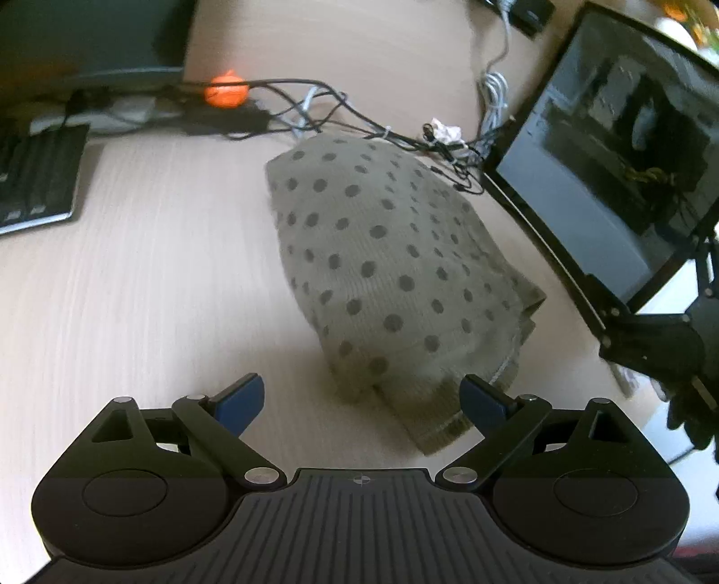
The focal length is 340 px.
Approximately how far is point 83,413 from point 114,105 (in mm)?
359

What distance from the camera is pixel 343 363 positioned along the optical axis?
19.7 cm

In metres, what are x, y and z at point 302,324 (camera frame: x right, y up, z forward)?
(-0.040, -0.020, 0.226)

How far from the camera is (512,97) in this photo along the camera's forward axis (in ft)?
1.573

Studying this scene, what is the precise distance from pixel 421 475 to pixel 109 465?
0.068 metres

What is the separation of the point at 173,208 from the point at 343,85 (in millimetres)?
310

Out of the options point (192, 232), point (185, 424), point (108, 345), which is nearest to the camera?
point (185, 424)

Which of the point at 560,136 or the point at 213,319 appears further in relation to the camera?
the point at 560,136

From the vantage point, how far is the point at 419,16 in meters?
0.349

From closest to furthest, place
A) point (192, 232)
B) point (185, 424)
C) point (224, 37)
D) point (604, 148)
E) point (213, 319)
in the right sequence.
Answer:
point (185, 424) → point (213, 319) → point (192, 232) → point (224, 37) → point (604, 148)

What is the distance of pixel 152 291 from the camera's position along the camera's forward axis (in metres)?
0.195

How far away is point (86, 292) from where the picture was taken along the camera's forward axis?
172 mm

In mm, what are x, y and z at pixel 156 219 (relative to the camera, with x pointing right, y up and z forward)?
(-168, 63, 236)

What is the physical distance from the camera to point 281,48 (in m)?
0.342

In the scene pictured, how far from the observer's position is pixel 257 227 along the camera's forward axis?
272 millimetres

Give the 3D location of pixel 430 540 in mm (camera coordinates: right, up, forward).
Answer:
(11, -40, 43)

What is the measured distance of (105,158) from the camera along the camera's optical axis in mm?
258

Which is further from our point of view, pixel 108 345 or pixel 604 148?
pixel 604 148

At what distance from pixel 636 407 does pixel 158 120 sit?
71.5 centimetres

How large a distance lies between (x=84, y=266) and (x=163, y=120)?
0.791 ft

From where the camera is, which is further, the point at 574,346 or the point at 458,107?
the point at 458,107

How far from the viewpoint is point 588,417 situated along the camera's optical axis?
0.072m

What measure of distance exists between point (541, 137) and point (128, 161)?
1.853 ft
